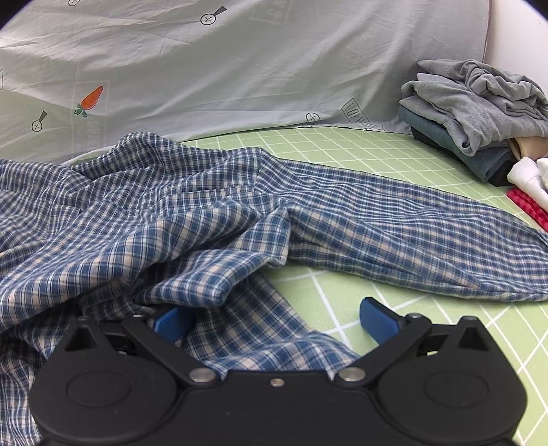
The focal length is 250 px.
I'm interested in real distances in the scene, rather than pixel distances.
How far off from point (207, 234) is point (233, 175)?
12.6 cm

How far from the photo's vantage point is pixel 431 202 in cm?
24.4

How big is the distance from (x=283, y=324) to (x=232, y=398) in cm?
9.1

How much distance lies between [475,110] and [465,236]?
23.6 centimetres

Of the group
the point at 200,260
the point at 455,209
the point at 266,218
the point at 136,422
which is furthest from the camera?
the point at 455,209

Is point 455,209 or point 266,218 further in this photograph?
point 455,209

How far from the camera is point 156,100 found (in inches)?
15.21

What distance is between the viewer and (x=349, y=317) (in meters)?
0.145

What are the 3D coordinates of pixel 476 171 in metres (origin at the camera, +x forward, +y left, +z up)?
(0.305, -0.314, 0.107)

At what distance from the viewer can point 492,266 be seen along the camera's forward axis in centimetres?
16.7

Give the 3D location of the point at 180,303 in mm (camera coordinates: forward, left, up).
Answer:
(108, 45, -29)

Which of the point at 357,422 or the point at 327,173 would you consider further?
the point at 327,173

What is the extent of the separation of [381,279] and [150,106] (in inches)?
18.64

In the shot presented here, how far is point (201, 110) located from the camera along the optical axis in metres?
0.429

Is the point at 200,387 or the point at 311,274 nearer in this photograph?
the point at 200,387

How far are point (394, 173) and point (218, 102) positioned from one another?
1.121ft

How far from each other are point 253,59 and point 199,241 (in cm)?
42.1

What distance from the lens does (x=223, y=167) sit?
0.847 ft

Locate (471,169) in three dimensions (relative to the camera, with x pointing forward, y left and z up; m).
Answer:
(0.318, -0.313, 0.113)

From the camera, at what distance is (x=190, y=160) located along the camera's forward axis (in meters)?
0.287

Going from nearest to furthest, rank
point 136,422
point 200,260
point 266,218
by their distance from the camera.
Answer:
point 136,422 → point 200,260 → point 266,218

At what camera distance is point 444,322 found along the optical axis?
0.447 feet

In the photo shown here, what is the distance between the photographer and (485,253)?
176 millimetres
